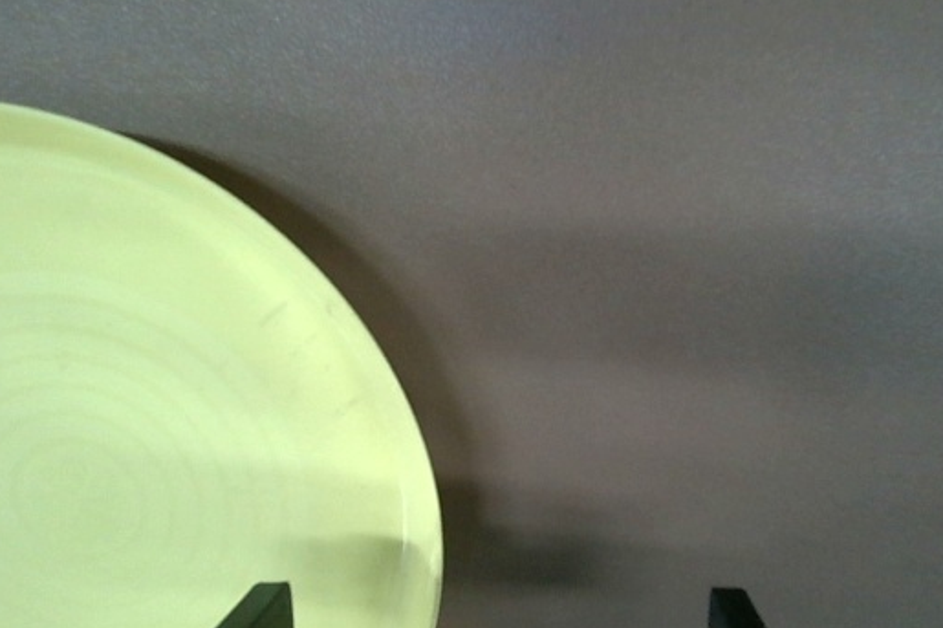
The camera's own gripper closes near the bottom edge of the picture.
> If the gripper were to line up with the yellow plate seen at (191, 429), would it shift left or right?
My answer: left.
